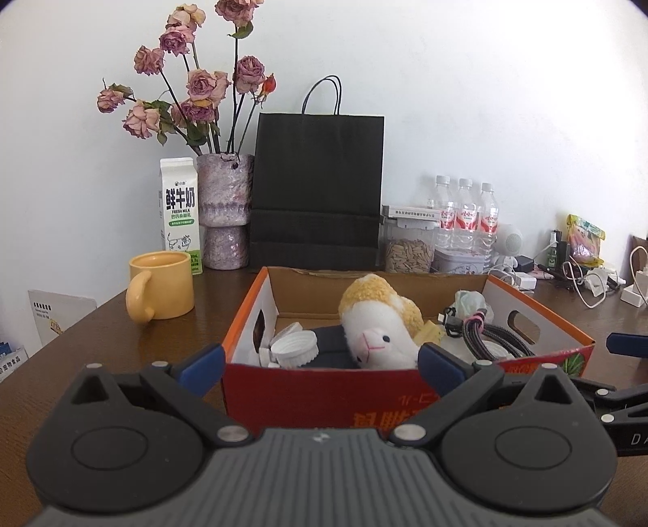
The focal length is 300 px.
Check whether the distance from the camera to the point at (344, 67) exceeds 90cm. -> No.
how much farther is the point at (287, 172) compared to the point at (204, 313) -> 16.0cm.
How far is it from the point at (287, 172) over to the point at (324, 170)? -> 7.2cm.
depth from camera for the point at (319, 282) -> 39.7cm.
I'm trying to tell which is farther from the camera, the point at (197, 268) or the point at (217, 348). -> The point at (197, 268).
What's the camera depth reading for the point at (324, 170)? -> 56.5cm.
Tell me how far it is between the point at (319, 282) and the point at (197, 268). -> 30.6cm.
How much is the distance from the point at (344, 67) to the point at (217, 348)? -> 70.6cm.
